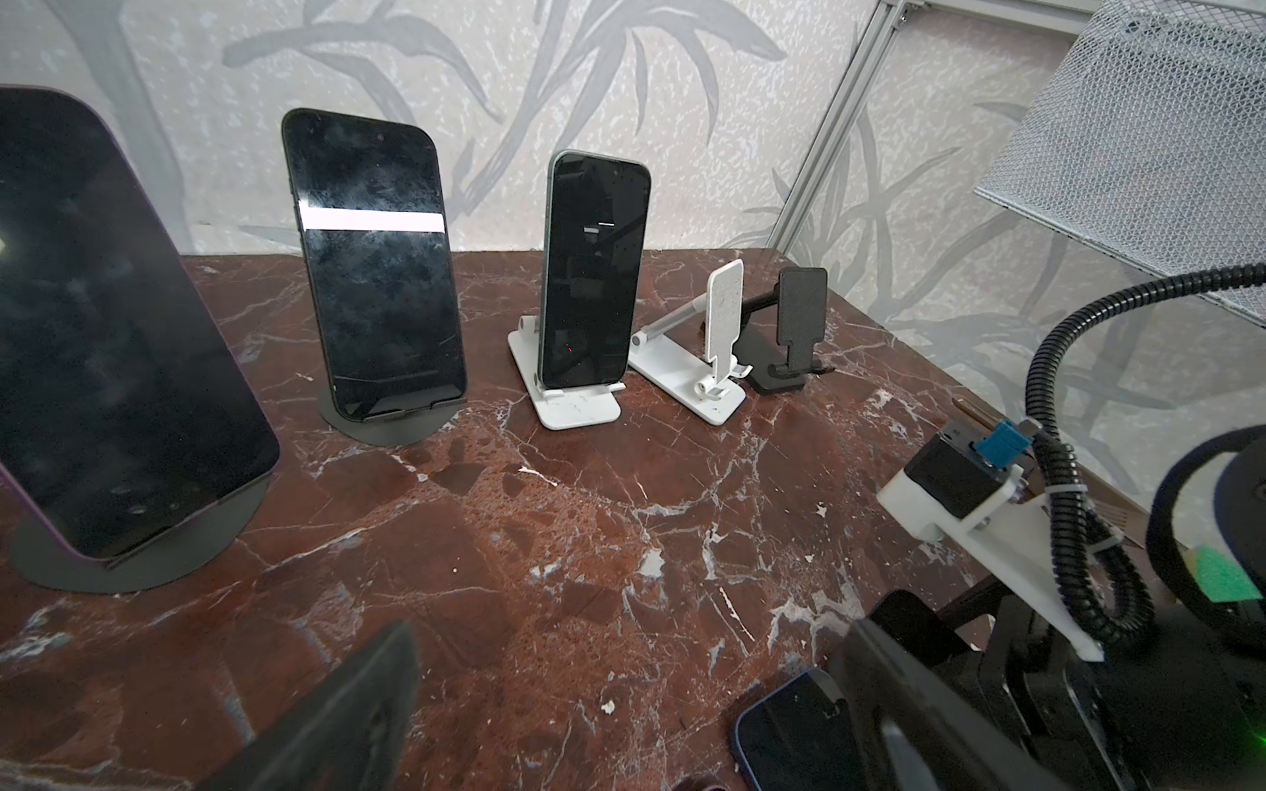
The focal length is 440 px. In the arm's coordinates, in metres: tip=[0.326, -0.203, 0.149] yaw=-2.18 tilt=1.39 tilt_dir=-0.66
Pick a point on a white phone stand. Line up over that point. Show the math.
White phone stand: pixel (701, 383)
Where the gripper would land: below the image
Error right in the image ~ 0.092 m
Error up in the image ~ 0.260 m
Image right, in the arm's axes = (cos(yaw), sin(yaw)) = (cos(-2.18), sin(-2.18)) = (-0.572, -0.820)
Image up, in the arm's axes = (-sin(yaw), cos(yaw)) = (0.820, -0.572)
Move = error right * image right + error up * image up = 0.092 * (-0.572, -0.820) + 0.260 * (0.820, -0.572) = (0.161, -0.224) m
New position = tip + move = (0.326, -0.203) + (0.161, -0.224) = (0.487, -0.427) m
Distance to move = sqrt(0.161**2 + (-0.224)**2) = 0.276 m
Lined up before the move (within 0.02 m)? 0.276 >= 0.02, so no
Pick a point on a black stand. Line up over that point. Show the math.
Black stand: pixel (186, 548)
Where the gripper would land: below the image
Error right in the image ~ -0.179 m
Error up in the image ~ 0.079 m
Image right, in the arm's axes = (cos(yaw), sin(yaw)) = (cos(-2.18), sin(-2.18)) = (-0.572, -0.820)
Image up, in the arm's axes = (-sin(yaw), cos(yaw)) = (0.820, -0.572)
Move = error right * image right + error up * image up = -0.179 * (-0.572, -0.820) + 0.079 * (0.820, -0.572) = (0.167, 0.102) m
New position = tip + move = (0.326, -0.203) + (0.167, 0.102) = (0.493, -0.101) m
Distance to move = sqrt(0.167**2 + 0.102**2) = 0.196 m
Lined up before the move (within 0.02 m)? 0.196 >= 0.02, so no
